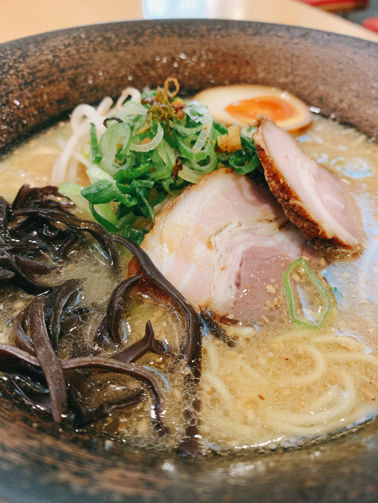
Report the depth value at the soft-boiled egg half. Report lengths in millimetres.
230 mm
Point (196, 23): more than 160 mm from the lens or not? Answer yes or no.
yes
what depth is the green onion slice located at (306, 296) at
Report lengths in millimetres.
156 mm
which is deeper point (86, 342) or point (187, 180)
point (187, 180)
Which is the more distant of point (250, 370) and the chashu pork slice located at (225, 244)?
the chashu pork slice located at (225, 244)
